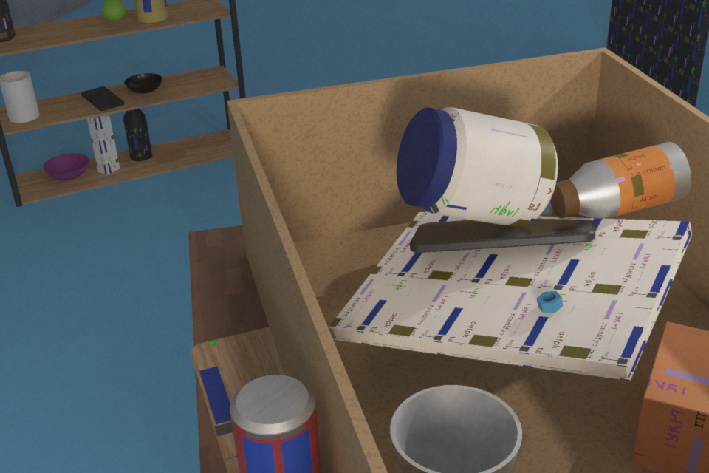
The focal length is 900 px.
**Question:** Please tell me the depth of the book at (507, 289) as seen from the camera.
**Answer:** ~0.707 m.

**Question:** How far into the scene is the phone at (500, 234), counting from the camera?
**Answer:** ~0.740 m.

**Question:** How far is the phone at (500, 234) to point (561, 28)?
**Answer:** ~2.821 m.

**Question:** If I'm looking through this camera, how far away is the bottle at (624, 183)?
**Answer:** ~0.731 m.

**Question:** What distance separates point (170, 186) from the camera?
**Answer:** ~2.431 m.

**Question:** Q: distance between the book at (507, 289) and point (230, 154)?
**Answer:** ~1.936 m.

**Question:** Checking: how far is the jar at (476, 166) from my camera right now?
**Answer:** ~0.688 m.

